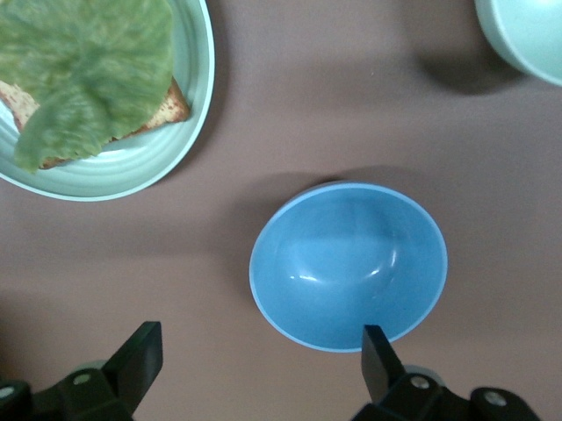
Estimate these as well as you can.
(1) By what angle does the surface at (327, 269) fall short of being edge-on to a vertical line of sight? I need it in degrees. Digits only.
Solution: 81
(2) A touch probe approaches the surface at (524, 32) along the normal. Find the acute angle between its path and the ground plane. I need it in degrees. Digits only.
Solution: 56
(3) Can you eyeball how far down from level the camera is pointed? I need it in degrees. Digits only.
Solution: 68
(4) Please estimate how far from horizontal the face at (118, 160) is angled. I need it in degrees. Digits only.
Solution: 17
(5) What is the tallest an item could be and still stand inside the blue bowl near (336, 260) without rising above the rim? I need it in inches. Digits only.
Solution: 2.0
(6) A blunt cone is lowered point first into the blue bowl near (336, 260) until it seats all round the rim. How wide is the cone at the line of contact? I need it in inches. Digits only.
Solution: 5.1
